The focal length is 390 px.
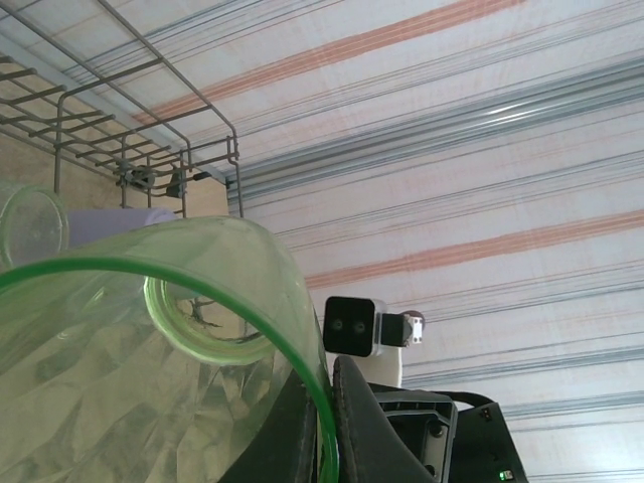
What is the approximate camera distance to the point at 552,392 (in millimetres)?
691

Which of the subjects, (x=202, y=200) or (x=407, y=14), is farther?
(x=202, y=200)

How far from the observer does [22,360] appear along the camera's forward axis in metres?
0.104

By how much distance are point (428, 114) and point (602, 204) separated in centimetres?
36.0

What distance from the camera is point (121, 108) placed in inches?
22.67

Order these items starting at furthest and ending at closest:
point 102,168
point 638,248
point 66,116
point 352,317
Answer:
point 638,248 → point 102,168 → point 66,116 → point 352,317

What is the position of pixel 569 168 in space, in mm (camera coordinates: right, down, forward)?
(475, -133, 735)

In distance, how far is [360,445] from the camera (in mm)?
57

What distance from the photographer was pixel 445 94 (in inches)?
27.59

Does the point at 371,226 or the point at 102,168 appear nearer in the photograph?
the point at 102,168

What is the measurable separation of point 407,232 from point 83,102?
590 mm

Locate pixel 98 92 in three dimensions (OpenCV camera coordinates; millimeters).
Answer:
(-300, -201, 531)

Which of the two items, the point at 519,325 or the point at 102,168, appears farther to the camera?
the point at 519,325

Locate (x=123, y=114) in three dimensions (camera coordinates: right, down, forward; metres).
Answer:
(-0.291, -0.187, 0.582)

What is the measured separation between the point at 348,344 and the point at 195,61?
437mm

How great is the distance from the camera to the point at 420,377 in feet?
2.459

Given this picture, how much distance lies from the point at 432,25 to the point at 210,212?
48.3 centimetres

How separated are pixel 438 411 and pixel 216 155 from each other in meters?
0.682

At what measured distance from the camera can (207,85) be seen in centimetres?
57.3

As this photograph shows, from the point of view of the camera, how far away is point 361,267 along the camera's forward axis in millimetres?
809

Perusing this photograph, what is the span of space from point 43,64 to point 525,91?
2.500 ft

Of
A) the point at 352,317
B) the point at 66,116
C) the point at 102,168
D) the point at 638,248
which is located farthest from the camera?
the point at 638,248

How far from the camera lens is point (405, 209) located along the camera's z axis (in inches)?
31.66
